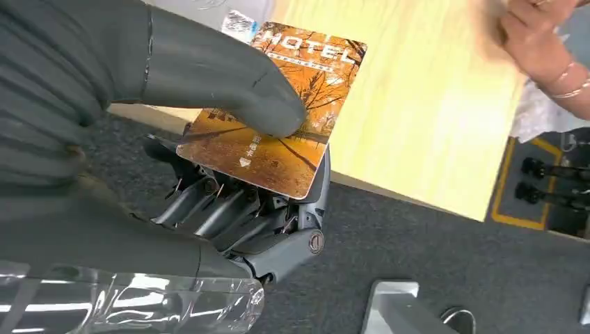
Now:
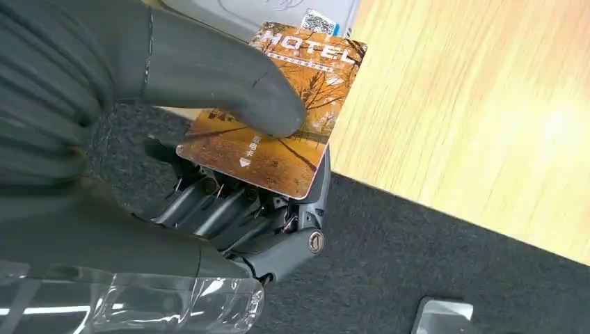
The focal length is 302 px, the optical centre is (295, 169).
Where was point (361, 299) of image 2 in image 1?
[317, 287]
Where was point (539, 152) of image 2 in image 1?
[435, 129]
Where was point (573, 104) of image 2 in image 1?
[458, 90]
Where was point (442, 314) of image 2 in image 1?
[392, 294]
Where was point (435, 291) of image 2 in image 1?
[385, 273]
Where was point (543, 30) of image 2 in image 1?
[429, 30]
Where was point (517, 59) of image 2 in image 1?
[411, 53]
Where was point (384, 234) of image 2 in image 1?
[335, 223]
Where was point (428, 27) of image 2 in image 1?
[335, 25]
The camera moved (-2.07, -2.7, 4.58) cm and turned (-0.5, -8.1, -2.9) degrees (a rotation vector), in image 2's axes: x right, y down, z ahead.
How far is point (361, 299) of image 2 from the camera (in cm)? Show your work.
Match in image 1: (317, 287)
Lens distortion: small
Corrected for the turn = (317, 287) rotated by (0.5, 8.1, 2.9) degrees = (354, 288)
Parallax in y = 288 - 299 = -11 px
Pixels from centre = 288 - 169 = 119 px
Depth = (focal length · move down - pixels from centre · move ahead) / parallax = (302 · (-2.7) - 119 · 4.58) / (-11) = (-815.4 - 545.02) / (-11) = -1360.42 / (-11) = 123.7 cm
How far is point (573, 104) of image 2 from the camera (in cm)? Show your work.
Match in image 1: (458, 90)
Lens distortion: small
Corrected for the turn = (458, 90) rotated by (0.5, 8.1, 2.9) degrees = (523, 90)
Parallax in x = 523 - 573 = -50 px
Pixels from centre = 523 - 295 = 228 px
Depth = (focal length · move right - pixels from centre · move ahead) / parallax = (302 · (-2.07) - 228 · 4.58) / (-50) = (-625.14 - 1044.24) / (-50) = -1669.38 / (-50) = 33.4 cm
